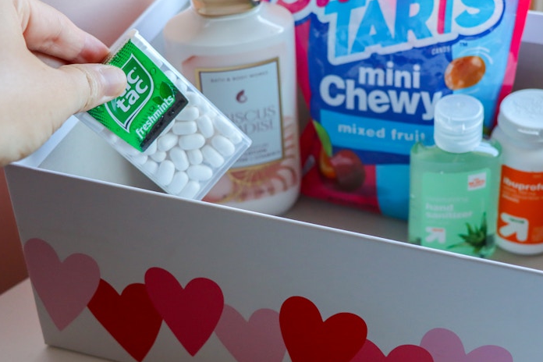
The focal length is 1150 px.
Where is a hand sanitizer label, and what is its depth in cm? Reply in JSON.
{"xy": [457, 212], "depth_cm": 65.0}
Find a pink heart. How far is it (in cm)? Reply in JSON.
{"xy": [61, 281], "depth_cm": 60.5}
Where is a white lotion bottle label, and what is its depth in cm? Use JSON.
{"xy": [249, 106], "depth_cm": 67.0}
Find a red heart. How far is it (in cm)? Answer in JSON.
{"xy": [319, 339], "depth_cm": 56.5}
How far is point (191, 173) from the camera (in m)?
0.626
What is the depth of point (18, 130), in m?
0.554
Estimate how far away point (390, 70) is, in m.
0.681
